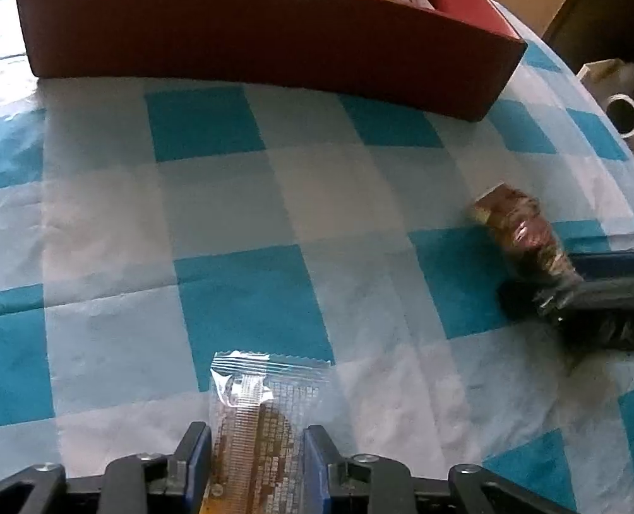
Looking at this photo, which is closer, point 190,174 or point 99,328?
point 99,328

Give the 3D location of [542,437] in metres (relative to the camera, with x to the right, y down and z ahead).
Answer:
(0.111, 0.081, 0.194)

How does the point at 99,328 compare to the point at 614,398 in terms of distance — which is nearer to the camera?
the point at 99,328

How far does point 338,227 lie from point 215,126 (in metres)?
0.084

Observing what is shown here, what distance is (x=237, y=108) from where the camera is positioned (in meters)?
0.247

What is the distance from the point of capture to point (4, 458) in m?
0.131

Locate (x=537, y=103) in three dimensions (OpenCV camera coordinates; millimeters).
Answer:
(185, -132, 347)

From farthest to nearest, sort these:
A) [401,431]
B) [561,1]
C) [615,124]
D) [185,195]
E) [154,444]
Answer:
[561,1] > [615,124] > [185,195] > [401,431] > [154,444]

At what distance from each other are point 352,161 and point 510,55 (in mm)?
124

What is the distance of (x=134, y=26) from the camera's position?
0.710ft

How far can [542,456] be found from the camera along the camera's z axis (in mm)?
189

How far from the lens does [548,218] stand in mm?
271

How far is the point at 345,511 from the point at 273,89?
9.15 inches

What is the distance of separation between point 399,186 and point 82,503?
0.210 metres

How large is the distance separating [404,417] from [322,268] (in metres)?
0.073

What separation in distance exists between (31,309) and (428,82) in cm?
24.6

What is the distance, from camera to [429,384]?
0.625 ft

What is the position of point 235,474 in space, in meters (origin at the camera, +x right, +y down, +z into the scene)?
(-0.024, 0.066, 0.131)

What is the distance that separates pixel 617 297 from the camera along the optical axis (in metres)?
0.146

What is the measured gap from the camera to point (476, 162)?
0.276m

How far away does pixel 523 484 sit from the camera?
17.9 cm

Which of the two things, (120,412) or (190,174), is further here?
(190,174)

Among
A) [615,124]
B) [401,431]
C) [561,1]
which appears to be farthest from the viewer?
[561,1]
